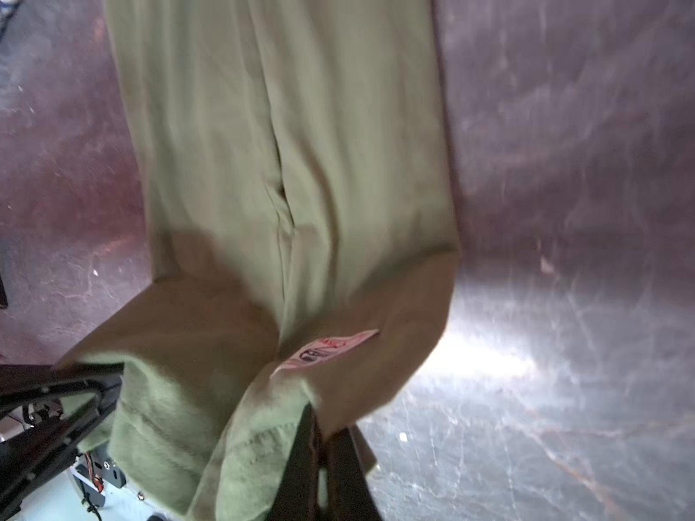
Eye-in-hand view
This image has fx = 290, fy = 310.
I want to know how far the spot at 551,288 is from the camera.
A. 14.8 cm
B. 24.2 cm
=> A
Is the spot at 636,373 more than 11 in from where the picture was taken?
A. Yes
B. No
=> B
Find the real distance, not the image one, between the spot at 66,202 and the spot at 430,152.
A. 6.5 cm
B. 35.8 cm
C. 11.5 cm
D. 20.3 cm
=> B
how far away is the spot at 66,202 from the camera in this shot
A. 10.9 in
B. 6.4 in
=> A
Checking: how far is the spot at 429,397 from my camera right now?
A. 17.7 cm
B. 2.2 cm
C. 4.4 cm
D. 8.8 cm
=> A
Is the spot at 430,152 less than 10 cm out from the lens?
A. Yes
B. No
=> B
